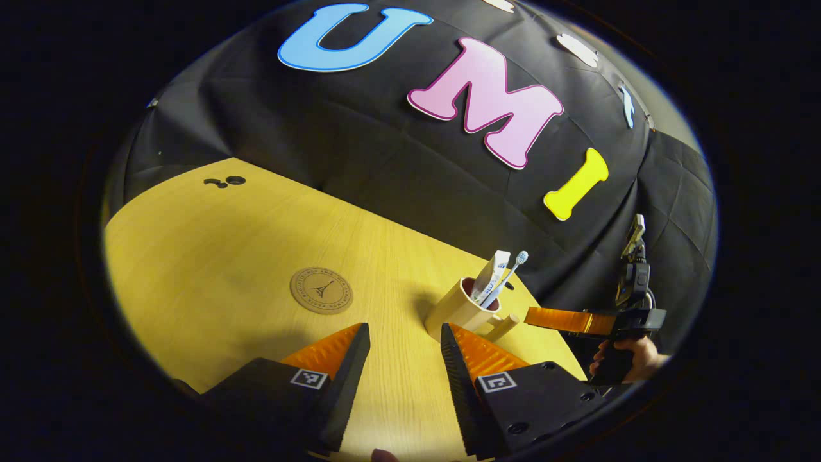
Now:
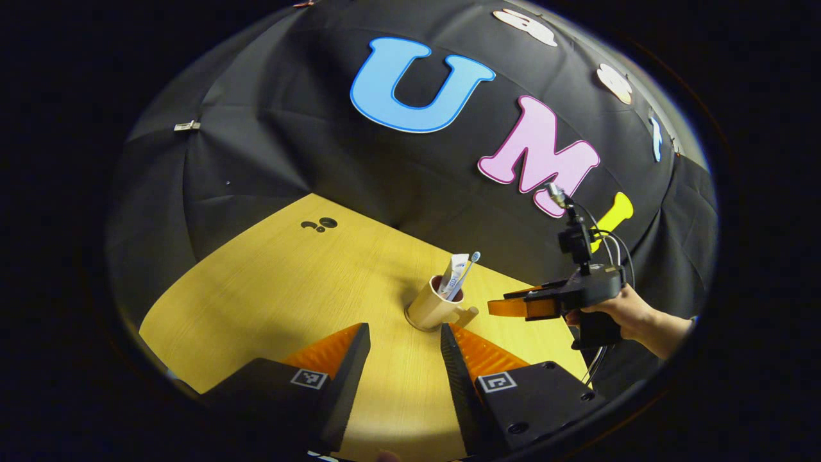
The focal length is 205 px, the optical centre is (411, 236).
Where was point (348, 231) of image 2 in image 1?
[256, 188]
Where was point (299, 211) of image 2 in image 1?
[208, 170]
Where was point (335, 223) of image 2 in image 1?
[243, 181]
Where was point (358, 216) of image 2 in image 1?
[275, 176]
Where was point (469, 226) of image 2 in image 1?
[405, 181]
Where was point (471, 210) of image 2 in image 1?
[404, 158]
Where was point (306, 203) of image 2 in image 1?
[220, 164]
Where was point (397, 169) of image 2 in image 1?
[313, 114]
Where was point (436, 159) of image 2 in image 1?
[358, 97]
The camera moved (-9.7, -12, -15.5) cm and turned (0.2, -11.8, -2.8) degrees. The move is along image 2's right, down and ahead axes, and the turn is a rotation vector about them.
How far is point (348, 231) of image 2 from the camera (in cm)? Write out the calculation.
Match in image 1: (256, 188)
Lens distortion: too large to triangulate
Estimated depth ~ 60.1 cm
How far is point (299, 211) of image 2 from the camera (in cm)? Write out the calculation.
Match in image 1: (208, 170)
Lens distortion: too large to triangulate
Estimated depth ~ 57.6 cm
